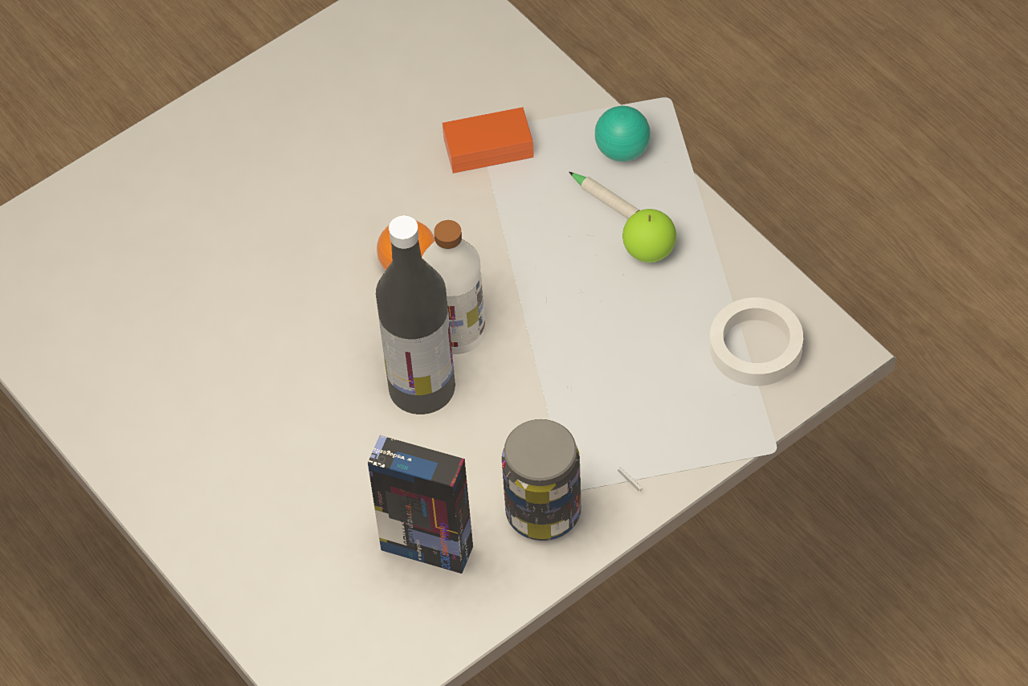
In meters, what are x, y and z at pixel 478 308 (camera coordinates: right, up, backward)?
(-0.040, 0.038, -3.000)

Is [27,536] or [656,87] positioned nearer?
[27,536]

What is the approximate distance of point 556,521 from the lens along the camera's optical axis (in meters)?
2.869

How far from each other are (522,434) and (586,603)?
0.760 m

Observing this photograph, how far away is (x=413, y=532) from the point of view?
2.846 metres

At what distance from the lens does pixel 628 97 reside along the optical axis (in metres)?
4.030

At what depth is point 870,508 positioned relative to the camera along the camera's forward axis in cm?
361.0

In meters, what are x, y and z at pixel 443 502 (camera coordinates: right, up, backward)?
(-0.073, -0.166, -2.768)

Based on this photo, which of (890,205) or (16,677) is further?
(890,205)

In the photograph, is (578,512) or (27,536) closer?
(578,512)

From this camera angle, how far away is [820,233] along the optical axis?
12.708ft

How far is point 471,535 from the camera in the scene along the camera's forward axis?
287.8cm

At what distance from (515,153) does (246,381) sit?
0.436 metres

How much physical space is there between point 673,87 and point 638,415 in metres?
1.152

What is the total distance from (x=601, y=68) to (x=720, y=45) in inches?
7.42

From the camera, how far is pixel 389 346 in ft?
9.547

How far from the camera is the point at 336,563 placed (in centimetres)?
289.8
